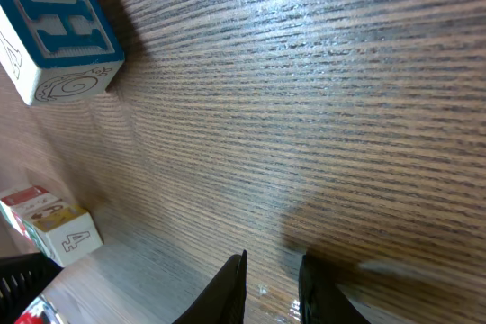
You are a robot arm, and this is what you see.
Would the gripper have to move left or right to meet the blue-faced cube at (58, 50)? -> left
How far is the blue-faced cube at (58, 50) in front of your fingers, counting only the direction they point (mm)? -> 28 millimeters
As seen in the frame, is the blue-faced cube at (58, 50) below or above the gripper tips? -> above
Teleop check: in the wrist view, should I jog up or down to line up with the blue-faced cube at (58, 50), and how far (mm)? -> up by 65 millimeters
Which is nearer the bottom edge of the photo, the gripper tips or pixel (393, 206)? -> the gripper tips
